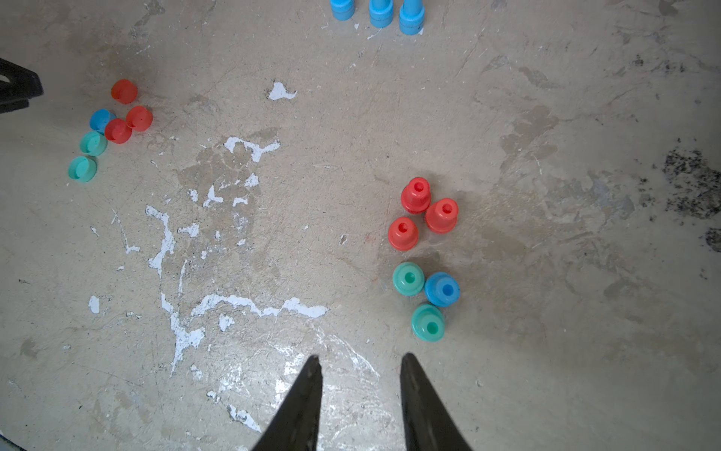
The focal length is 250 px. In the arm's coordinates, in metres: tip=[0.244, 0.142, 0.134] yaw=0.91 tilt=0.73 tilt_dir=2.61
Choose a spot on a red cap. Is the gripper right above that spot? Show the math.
Red cap: pixel (417, 193)
Spot straight below the gripper: (377, 329)
Error right in the image: about 0.035 m
Error up in the image: about 0.098 m
Image right, in the arm's axes = (cos(yaw), sin(yaw)) = (cos(0.91), sin(0.91)) = (0.614, 0.790)
Image up, in the arm's axes = (-sin(yaw), cos(yaw)) = (-0.790, 0.614)
Move = error right * image right + error up * image up = 0.035 * (0.614, 0.790) + 0.098 * (-0.790, 0.614) = (-0.056, 0.088) m
Target = tip + move = (0.244, 0.142) + (-0.056, 0.088) = (0.188, 0.230) m
Distance to move = sqrt((-0.056)^2 + 0.088^2) = 0.104 m
Lined up (within 0.02 m)? 0.104 >= 0.02, so no
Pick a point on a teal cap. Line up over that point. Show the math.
Teal cap: pixel (409, 279)
Spot straight below the gripper: (377, 329)
Error right in the image: about 0.026 m
Error up in the image: about 0.037 m
Image right, in the arm's axes = (cos(yaw), sin(yaw)) = (cos(0.91), sin(0.91)) = (0.614, 0.790)
Image up, in the arm's axes = (-sin(yaw), cos(yaw)) = (-0.790, 0.614)
Move = error right * image right + error up * image up = 0.026 * (0.614, 0.790) + 0.037 * (-0.790, 0.614) = (-0.013, 0.043) m
Target = tip + move = (0.244, 0.142) + (-0.013, 0.043) = (0.231, 0.185) m
Distance to move = sqrt((-0.013)^2 + 0.043^2) = 0.045 m
Already lined up (within 0.02 m)? 0.045 >= 0.02, so no
